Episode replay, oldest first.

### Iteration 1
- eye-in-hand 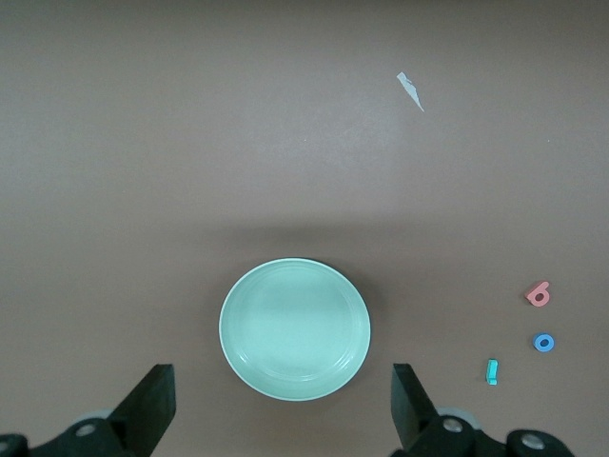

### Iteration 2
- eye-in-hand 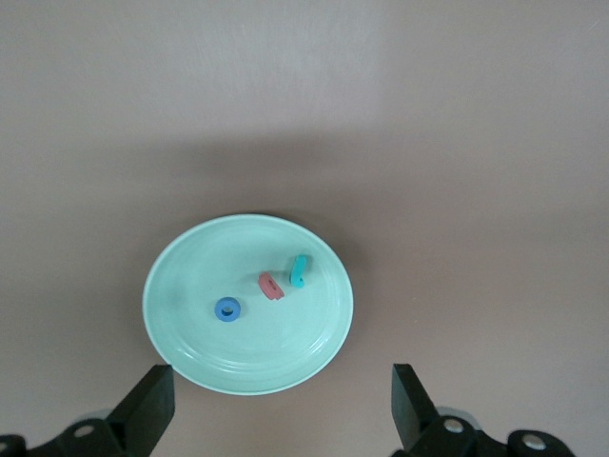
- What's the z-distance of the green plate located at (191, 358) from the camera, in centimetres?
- ~37.7 centimeters
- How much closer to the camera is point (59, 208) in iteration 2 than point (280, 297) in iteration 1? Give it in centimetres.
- 16.8 centimeters
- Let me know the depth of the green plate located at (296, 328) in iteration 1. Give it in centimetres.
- ~50.1 centimeters
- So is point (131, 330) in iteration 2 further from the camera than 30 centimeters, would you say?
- Yep
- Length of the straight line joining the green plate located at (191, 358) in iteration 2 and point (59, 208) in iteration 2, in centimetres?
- ~18.9 centimeters
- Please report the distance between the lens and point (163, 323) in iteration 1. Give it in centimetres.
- ~51.5 centimeters
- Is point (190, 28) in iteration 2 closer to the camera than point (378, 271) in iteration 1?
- Yep
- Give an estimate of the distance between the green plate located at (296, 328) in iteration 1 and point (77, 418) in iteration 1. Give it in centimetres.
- ~36.3 centimeters
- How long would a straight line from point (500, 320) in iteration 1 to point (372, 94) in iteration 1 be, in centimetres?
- ~34.1 centimeters
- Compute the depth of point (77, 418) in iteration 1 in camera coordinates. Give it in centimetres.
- ~54.6 centimeters
